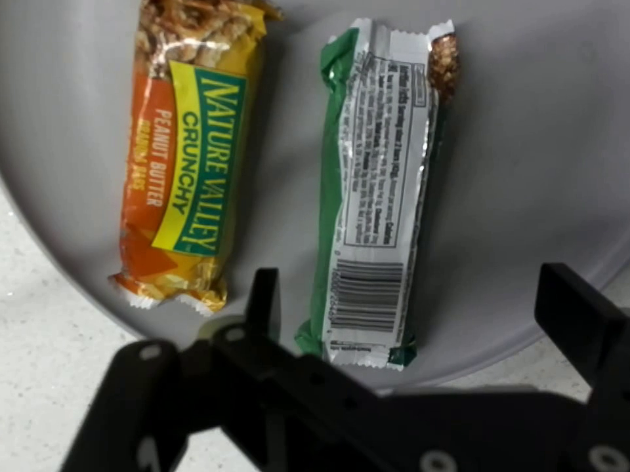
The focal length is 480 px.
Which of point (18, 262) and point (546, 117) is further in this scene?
point (18, 262)

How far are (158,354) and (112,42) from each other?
0.12 meters

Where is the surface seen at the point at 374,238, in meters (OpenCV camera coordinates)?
(0.021, 0.001, 0.173)

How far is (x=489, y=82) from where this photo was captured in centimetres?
18.0

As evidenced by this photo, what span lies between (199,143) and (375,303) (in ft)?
0.29

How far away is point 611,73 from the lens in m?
0.18

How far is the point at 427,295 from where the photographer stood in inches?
8.30

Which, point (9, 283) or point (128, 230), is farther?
point (9, 283)

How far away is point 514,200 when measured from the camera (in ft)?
0.65

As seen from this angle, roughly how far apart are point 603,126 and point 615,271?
5.9 centimetres

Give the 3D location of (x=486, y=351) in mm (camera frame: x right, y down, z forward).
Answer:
(76, 51, 213)

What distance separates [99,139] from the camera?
0.613ft

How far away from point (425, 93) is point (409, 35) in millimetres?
27

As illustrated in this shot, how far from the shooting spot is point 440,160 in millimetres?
190

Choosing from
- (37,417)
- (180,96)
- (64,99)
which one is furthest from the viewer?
(37,417)

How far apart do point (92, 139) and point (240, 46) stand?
75mm

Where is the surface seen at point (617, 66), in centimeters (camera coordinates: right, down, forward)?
(11.3, -6.3, 17.7)

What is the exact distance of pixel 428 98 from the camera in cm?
15.9

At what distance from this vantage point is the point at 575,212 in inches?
7.73

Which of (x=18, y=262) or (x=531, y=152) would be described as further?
(x=18, y=262)

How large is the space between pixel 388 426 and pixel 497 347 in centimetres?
15.3

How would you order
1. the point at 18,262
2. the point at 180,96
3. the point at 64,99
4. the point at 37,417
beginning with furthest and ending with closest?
the point at 37,417 → the point at 18,262 → the point at 64,99 → the point at 180,96

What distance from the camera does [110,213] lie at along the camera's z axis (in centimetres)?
19.5
